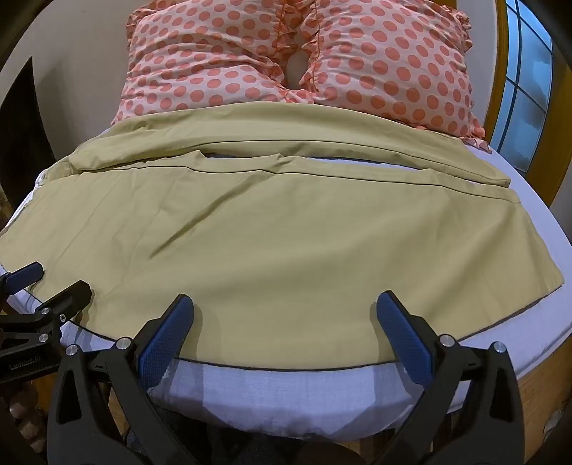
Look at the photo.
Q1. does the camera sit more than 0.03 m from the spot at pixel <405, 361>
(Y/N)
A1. Y

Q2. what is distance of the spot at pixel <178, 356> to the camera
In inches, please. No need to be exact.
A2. Maybe 4 in.

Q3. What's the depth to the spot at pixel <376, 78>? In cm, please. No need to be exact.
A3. Roughly 30 cm from the viewpoint.

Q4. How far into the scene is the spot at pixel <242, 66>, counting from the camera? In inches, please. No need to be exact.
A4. Depth: 15 in.

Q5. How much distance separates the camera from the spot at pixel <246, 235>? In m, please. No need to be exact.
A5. Estimated at 0.15 m.

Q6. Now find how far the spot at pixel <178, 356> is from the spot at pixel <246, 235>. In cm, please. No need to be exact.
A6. Close to 9 cm.

